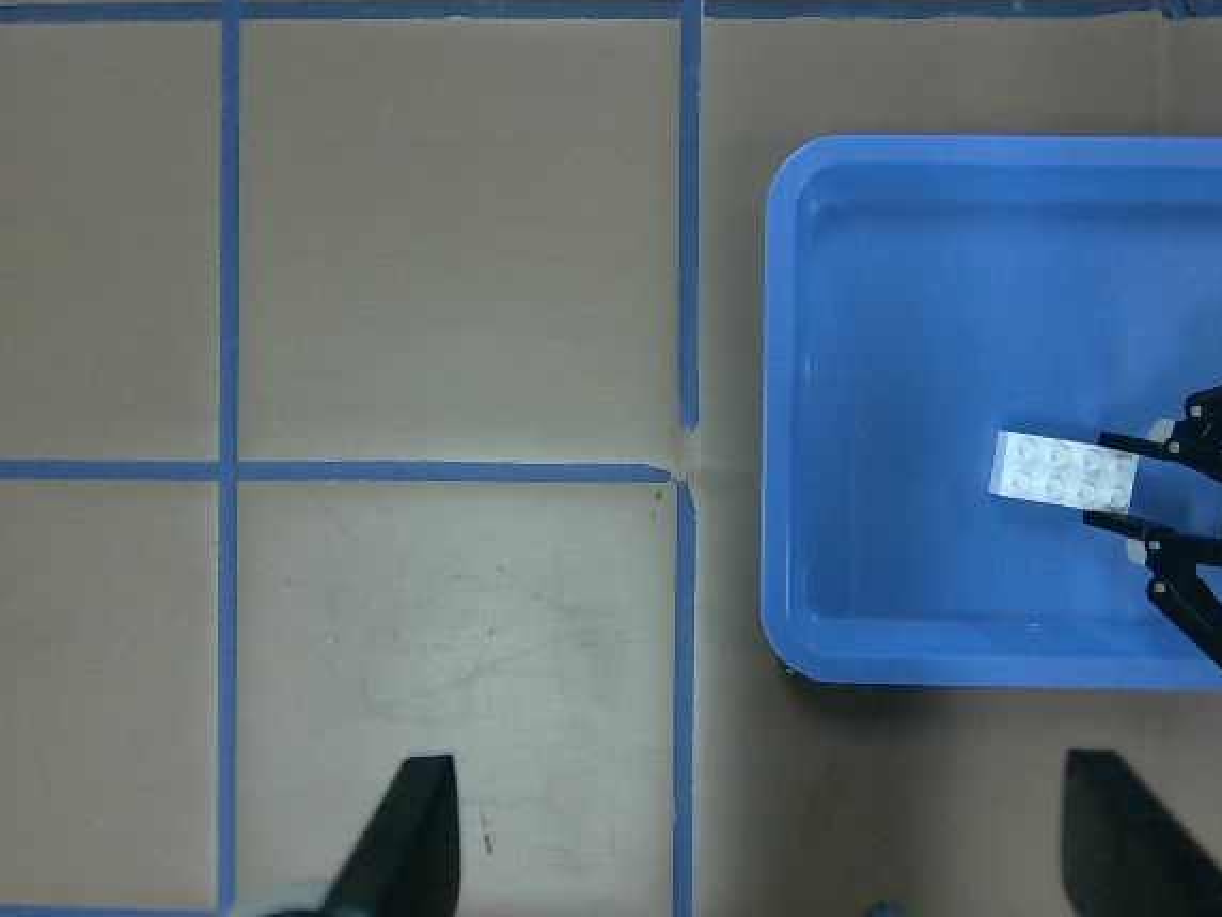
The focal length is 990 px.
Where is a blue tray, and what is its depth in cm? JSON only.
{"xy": [966, 287], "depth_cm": 50.6}
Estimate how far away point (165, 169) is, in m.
0.52
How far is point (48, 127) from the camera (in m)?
0.52
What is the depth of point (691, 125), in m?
0.51
